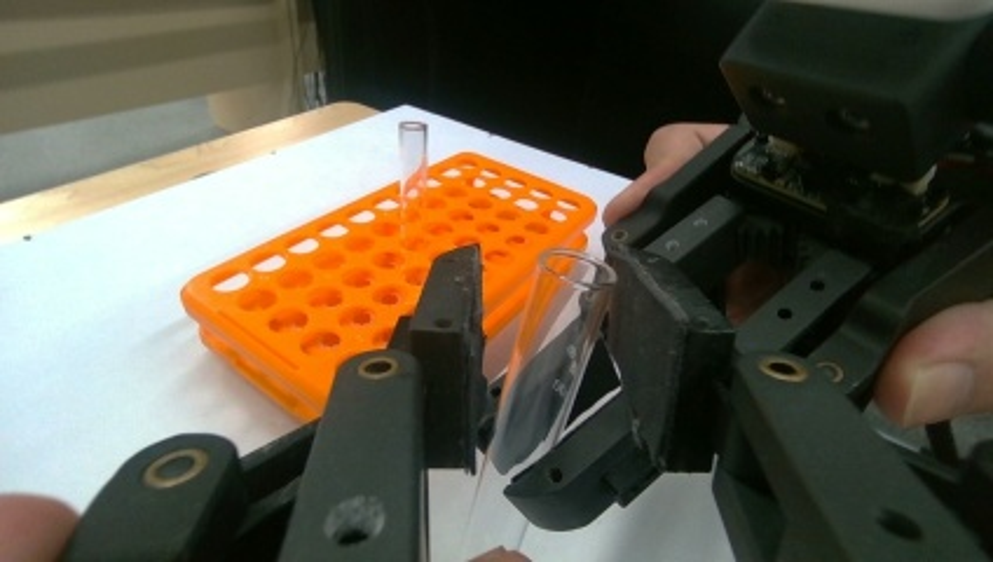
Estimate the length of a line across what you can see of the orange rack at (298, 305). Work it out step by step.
Real size ≈ 24.7 cm
Edge pixels: (224, 360), (579, 194)
Apparent size = √((579 - 224)² + (360 - 194)²) = 392 px
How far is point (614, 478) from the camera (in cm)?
10.6
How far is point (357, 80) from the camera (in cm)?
140.9
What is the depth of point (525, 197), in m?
0.358
